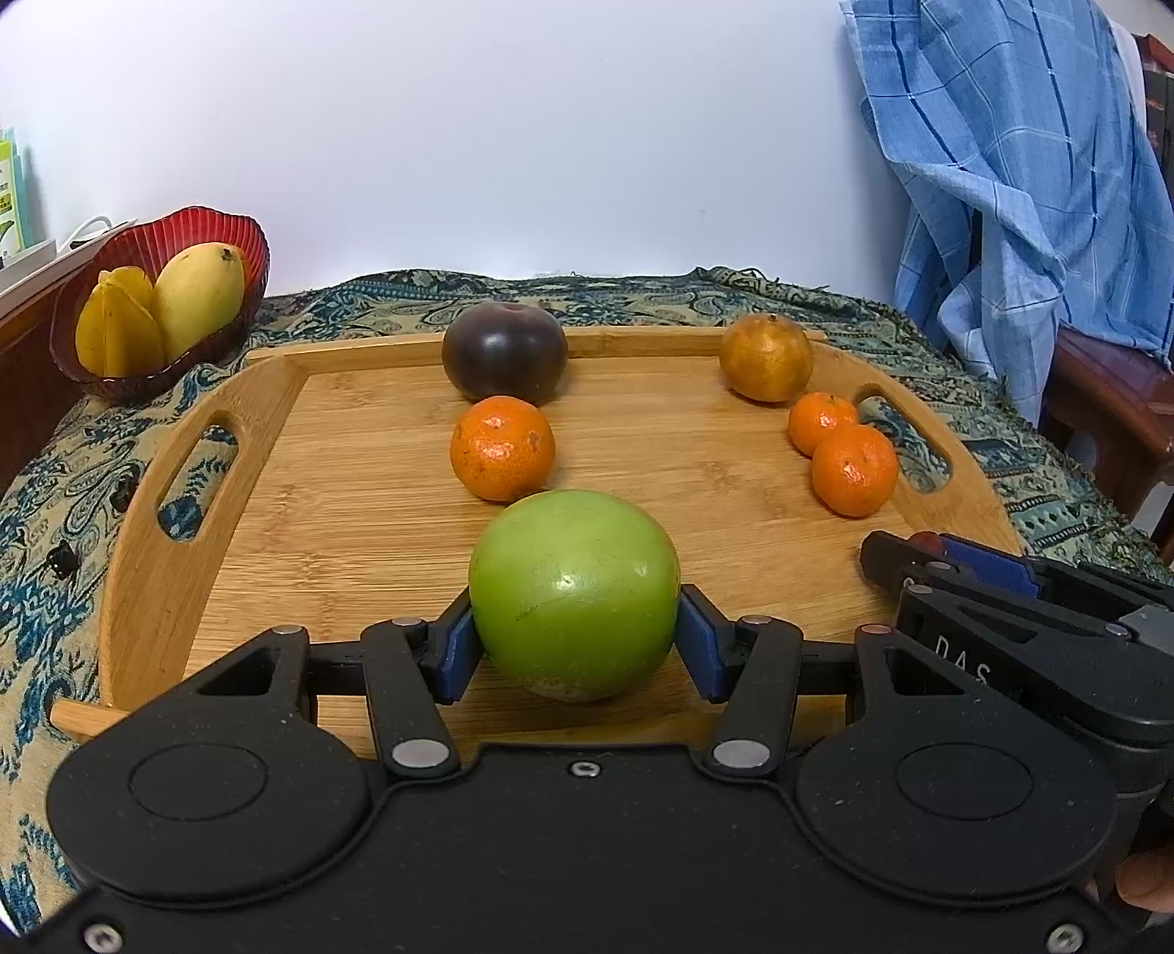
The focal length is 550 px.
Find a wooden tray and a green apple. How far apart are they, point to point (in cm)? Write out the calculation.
Wooden tray: at (340, 521), depth: about 20.9 cm
Green apple: at (572, 574), depth: about 11.7 cm
Gap in the image plane: about 9.8 cm
Depth gap = 20.9 - 11.7 = 9.2 cm
Straight-line distance = sqrt(gap in the image plane^2 + depth gap^2) = sqrt(9.8^2 + 9.2^2) = 13.4 cm
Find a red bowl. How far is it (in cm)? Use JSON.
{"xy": [148, 246], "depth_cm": 37.9}
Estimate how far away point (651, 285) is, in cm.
51.8
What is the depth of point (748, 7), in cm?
44.1
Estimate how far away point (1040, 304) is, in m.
0.397
